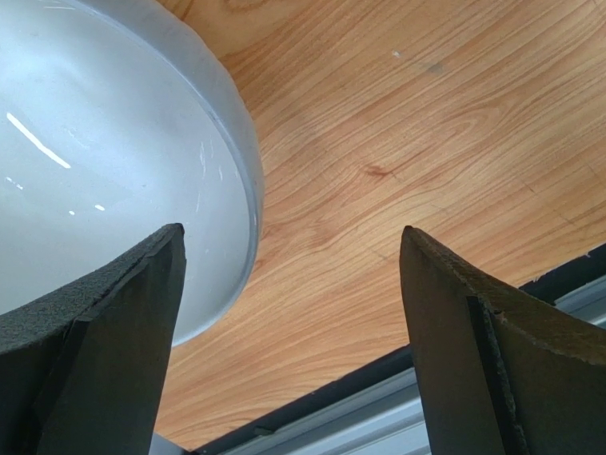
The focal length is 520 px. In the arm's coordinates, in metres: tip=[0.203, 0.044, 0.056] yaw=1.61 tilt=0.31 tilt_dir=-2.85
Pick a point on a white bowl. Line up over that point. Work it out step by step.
White bowl: pixel (16, 124)
Where the gripper would land: (305, 151)
Gap right in the image ≈ -0.096 m
Gap up in the image ≈ 0.017 m
Image right, in the arm's axes = (cos(yaw), sin(yaw)) = (cos(1.61), sin(1.61)) = (-0.039, 0.999)
Image up, in the arm's axes = (-sin(yaw), cos(yaw)) = (-0.999, -0.039)
Move = gap right · image right + gap up · image up = -0.096 · (-0.039, 0.999) + 0.017 · (-0.999, -0.039) = (-0.013, -0.097) m
Goal = tip + move = (0.203, 0.044) + (-0.013, -0.097) = (0.190, -0.053) m
Length of the move = √((-0.013)² + (-0.097)²) = 0.098 m
Lined up before moving (within 0.02 m)? 0.098 ≥ 0.02, so no
